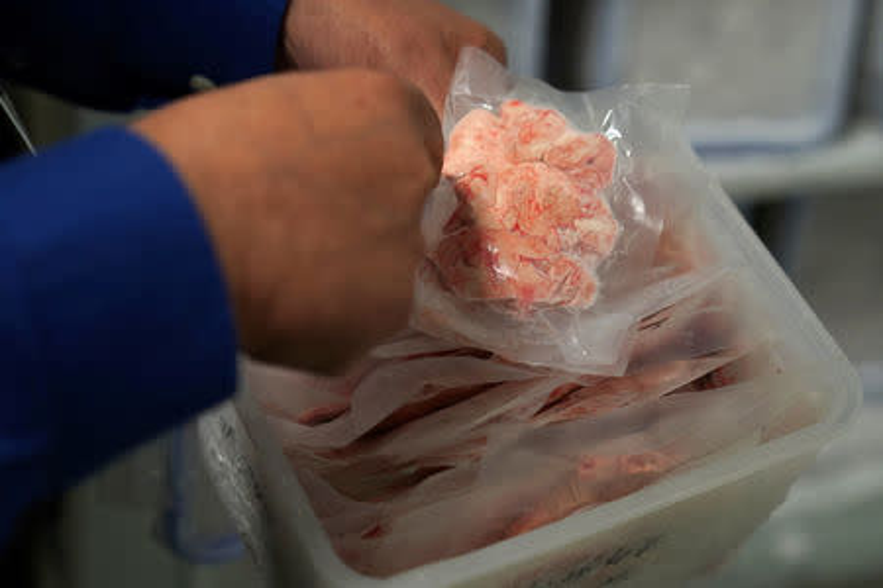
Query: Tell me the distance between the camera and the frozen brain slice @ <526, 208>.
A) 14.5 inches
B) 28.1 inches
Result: B
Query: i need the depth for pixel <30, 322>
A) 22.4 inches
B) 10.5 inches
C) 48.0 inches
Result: A
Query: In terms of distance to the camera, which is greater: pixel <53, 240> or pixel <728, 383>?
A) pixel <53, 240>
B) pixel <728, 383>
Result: B
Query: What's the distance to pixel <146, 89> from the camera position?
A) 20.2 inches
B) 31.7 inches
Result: B
